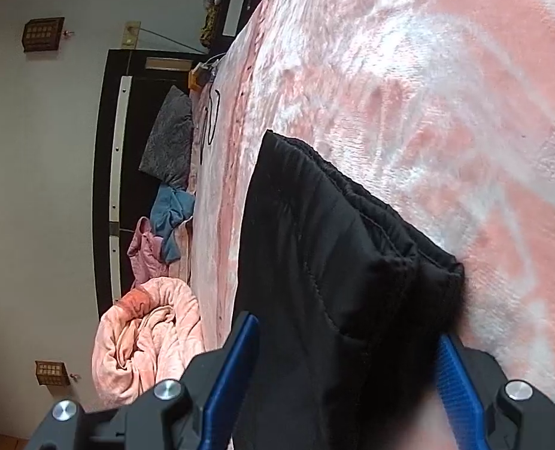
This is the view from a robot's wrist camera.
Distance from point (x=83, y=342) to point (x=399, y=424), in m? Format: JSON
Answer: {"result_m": 2.530}
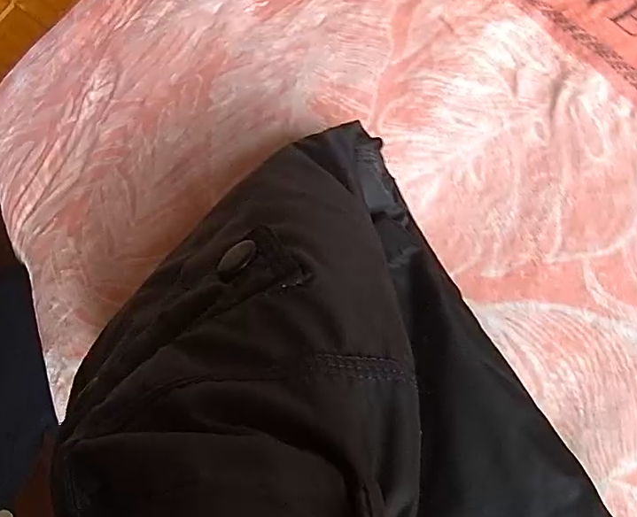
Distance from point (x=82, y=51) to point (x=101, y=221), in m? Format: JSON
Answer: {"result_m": 0.376}
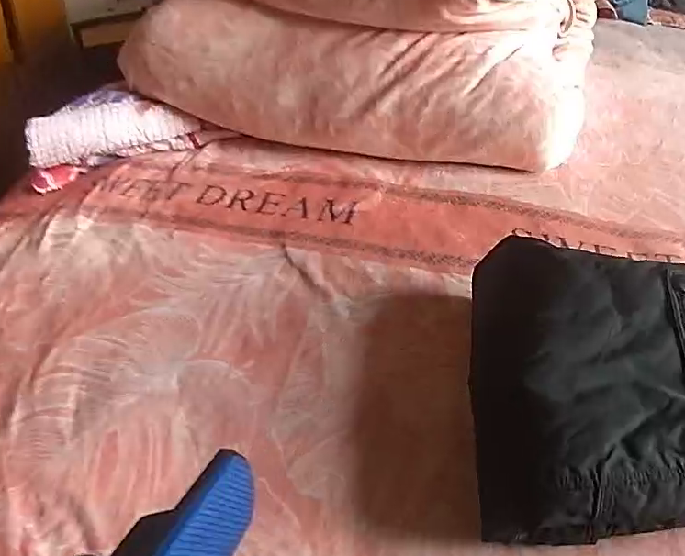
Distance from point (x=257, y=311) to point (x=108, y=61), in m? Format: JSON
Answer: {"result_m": 1.609}
